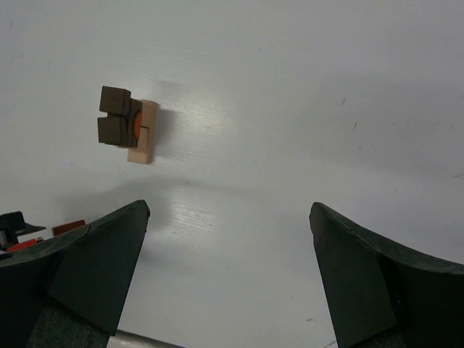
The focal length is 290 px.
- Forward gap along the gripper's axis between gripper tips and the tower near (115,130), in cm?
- Around 17 cm.
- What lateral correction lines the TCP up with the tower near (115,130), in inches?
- Left by 5 in.
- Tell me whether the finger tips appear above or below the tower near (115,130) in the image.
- Below.
